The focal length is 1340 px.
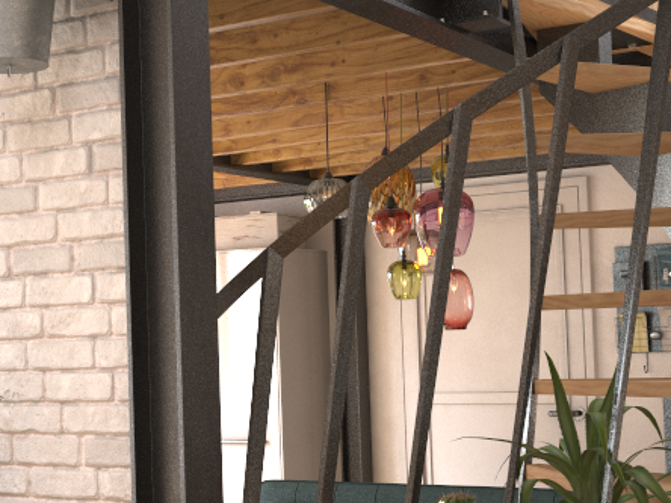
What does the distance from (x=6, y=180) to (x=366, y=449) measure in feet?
16.6

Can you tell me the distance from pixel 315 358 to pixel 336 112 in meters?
2.54

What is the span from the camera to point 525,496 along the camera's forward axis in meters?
2.71

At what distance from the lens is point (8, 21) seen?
108 inches

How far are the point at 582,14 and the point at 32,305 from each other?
6.70ft

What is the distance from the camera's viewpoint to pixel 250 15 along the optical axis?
12.5 feet

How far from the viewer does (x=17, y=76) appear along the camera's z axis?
3053mm

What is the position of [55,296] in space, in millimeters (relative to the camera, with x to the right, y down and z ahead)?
(-626, 101, 2972)

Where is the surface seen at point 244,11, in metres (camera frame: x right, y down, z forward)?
(-0.26, -0.68, 3.83)

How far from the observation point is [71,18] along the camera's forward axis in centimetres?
298

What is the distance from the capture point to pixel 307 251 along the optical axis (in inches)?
312

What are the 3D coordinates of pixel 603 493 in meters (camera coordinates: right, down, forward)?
(0.54, 0.49, 2.70)

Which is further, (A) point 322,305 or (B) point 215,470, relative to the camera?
(A) point 322,305

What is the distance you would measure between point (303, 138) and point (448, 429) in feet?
7.36

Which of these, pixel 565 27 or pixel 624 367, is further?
pixel 565 27

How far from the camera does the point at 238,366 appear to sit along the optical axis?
7721mm

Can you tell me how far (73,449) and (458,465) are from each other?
4.92 m

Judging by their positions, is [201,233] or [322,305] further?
[322,305]

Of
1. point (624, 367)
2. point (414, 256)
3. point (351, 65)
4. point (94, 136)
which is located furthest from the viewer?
point (414, 256)

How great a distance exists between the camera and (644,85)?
4092 mm

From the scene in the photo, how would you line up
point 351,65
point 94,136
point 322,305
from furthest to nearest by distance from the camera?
point 322,305 → point 351,65 → point 94,136

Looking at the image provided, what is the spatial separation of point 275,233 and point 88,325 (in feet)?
15.8

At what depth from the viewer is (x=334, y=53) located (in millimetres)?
4703
